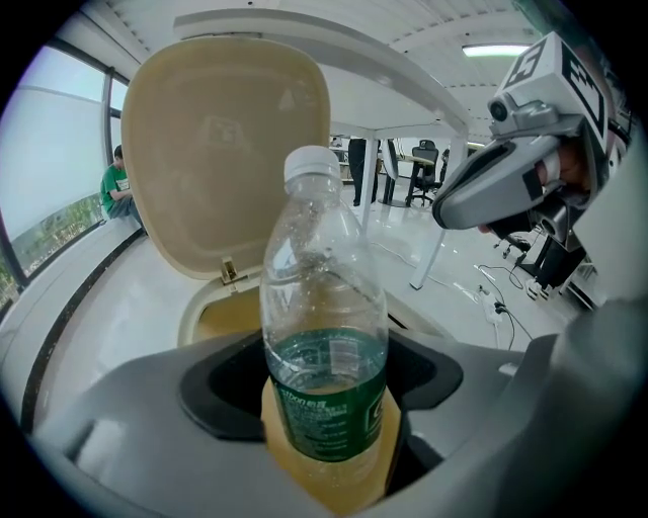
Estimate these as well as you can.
The depth of the spot at (402, 213) minus the depth of the spot at (419, 226) comes out to 0.34 m.
Of the spot at (369, 185) and the spot at (406, 224), the shallower in depth is the spot at (369, 185).
Seen from the camera, the spot at (387, 232) lies at a depth of 1.30 m.
The distance between the lens and the spot at (405, 259) is 0.94 m.
The spot at (417, 132) sits 0.50 m from the camera.
